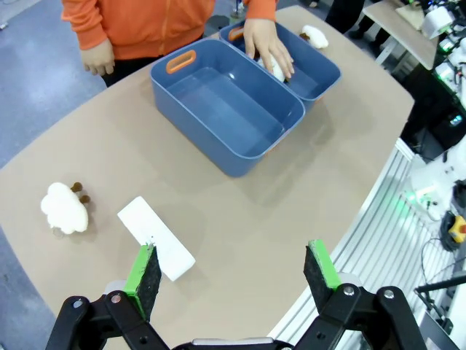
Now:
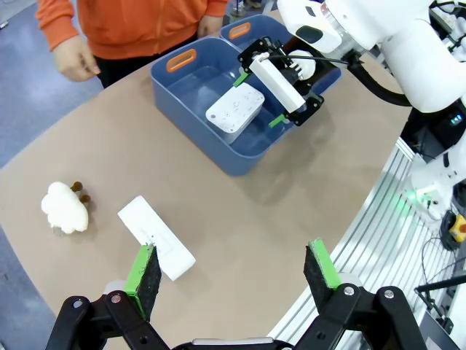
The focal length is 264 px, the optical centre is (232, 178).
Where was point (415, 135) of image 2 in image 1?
[414, 136]
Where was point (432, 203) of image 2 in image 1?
[432, 203]
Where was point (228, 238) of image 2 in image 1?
[228, 239]
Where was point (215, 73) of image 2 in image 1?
[215, 74]
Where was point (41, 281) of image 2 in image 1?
[41, 281]
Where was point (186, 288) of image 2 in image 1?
[186, 288]
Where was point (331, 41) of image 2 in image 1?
moved
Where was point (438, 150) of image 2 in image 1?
[438, 151]
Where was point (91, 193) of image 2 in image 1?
[91, 194]
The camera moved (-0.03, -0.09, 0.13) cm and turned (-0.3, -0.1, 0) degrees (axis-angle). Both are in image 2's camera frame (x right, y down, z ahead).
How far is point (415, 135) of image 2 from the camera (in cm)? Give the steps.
Match in image 1: (414, 136)
Lens distortion: too large to triangulate
Depth ≈ 184.0 cm
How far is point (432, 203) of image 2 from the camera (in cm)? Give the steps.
Match in image 1: (432, 203)
Lens distortion: too large to triangulate
Depth ≈ 74.0 cm
